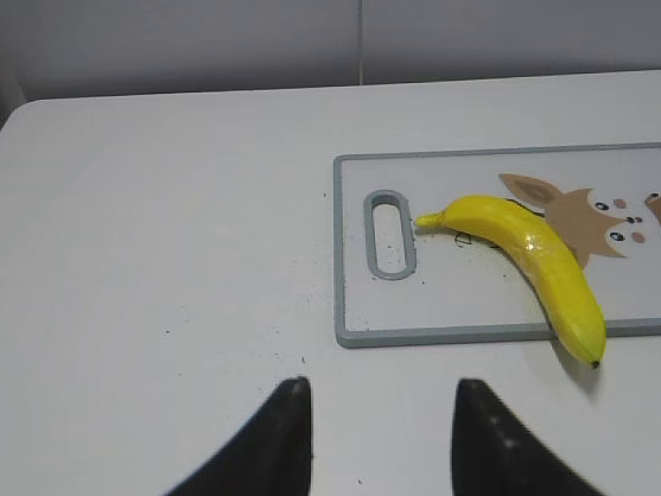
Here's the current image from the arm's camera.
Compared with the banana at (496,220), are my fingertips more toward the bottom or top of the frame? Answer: bottom
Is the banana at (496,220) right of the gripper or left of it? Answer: right
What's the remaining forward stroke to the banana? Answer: 14 in
